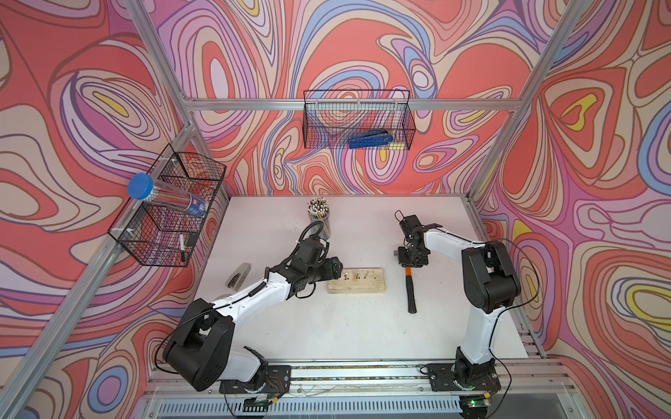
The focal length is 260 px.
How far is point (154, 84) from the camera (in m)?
0.788
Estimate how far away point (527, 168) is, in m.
0.884
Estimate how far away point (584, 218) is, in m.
0.688
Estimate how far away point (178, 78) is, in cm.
84.2
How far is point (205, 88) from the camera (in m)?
0.881
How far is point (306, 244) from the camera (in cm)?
67.4
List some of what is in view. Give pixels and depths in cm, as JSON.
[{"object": "blue tool in basket", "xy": [382, 137], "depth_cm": 87.9}, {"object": "grey stapler", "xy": [236, 278], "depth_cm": 92.6}, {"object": "clear tube with blue cap", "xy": [143, 186], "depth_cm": 62.6}]
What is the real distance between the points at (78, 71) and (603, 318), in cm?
135.9
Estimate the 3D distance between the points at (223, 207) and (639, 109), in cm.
139.7
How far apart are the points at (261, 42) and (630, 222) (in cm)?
108.4
